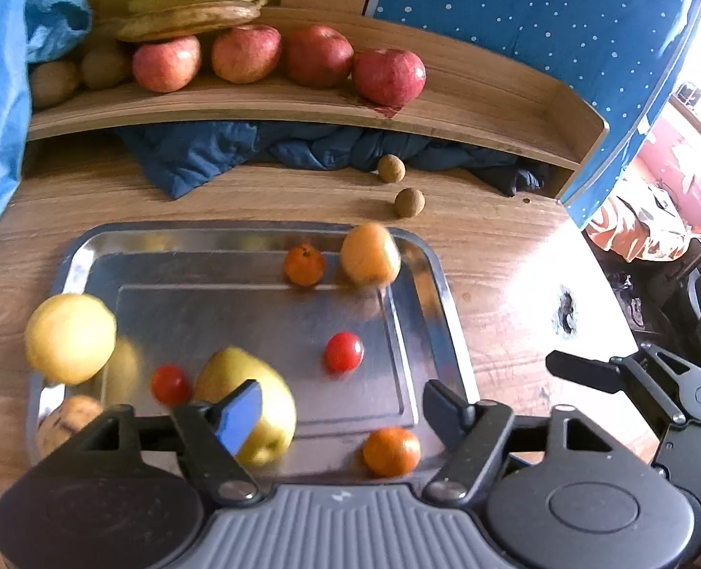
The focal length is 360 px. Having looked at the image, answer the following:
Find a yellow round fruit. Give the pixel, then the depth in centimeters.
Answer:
(69,337), 15.1 centimeters

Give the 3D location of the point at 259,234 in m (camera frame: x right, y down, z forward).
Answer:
(-0.069, -0.038, 0.264)

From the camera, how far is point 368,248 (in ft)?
0.792

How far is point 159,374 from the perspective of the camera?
18.3 centimetres

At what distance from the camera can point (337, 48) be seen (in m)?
0.270

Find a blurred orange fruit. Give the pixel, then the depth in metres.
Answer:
(370, 253), 0.241 metres

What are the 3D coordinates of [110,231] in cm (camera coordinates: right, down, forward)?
(-18.6, -4.3, 23.0)

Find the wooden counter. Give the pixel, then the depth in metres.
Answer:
[508,273], 0.318 metres

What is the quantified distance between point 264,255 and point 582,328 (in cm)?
30.7

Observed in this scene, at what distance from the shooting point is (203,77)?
28.2 centimetres

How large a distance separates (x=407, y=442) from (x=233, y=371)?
0.104 meters

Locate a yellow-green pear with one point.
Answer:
(267, 399)

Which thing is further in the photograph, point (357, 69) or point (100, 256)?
point (357, 69)

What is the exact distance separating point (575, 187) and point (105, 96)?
652 mm

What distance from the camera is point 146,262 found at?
0.239 m

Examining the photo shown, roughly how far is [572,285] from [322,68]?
33.3 centimetres

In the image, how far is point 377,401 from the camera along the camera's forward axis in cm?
22.4

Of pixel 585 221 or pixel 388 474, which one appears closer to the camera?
pixel 388 474

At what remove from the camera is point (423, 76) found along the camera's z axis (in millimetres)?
289

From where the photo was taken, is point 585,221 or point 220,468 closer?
point 220,468

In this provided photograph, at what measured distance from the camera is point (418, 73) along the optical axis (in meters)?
0.282
